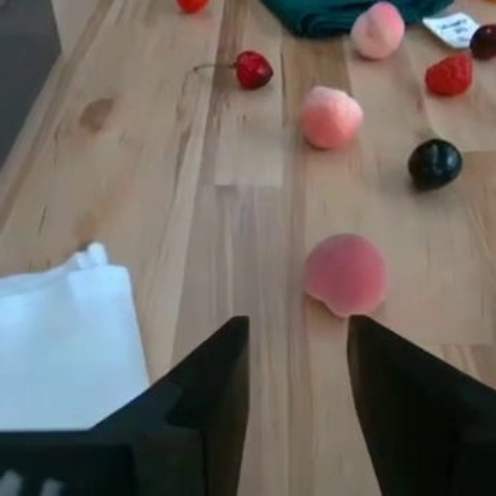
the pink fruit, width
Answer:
3.2 centimeters
